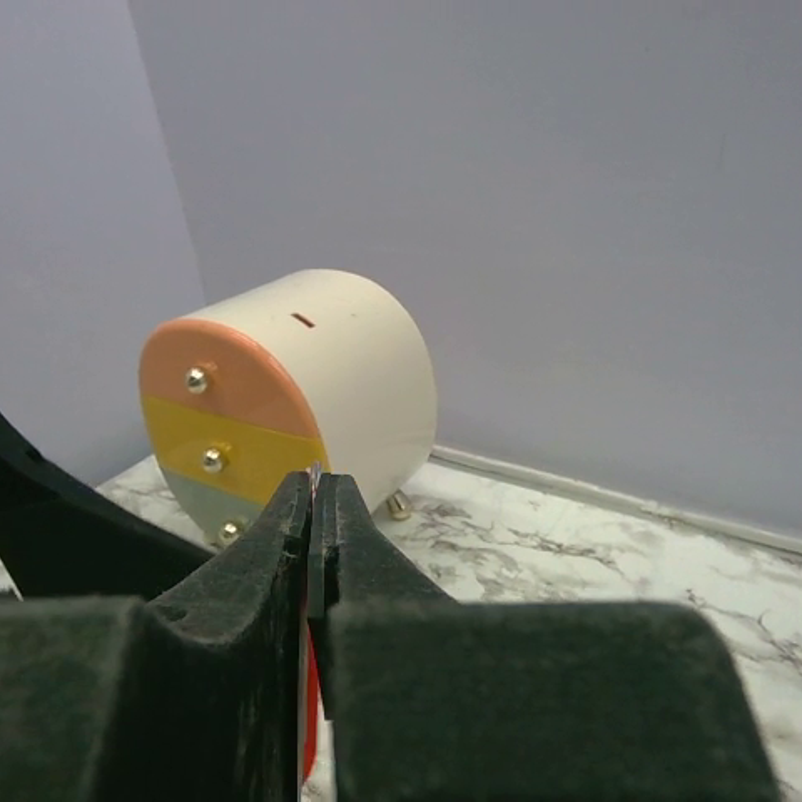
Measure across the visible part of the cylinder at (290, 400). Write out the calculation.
Actual size ≈ 27.2 cm
Endpoints: (149, 436), (431, 366)
Apparent size = √((431 - 149)² + (436 - 366)²) = 291 px
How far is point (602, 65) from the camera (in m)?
0.52
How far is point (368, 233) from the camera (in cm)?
73.9
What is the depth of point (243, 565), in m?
0.09
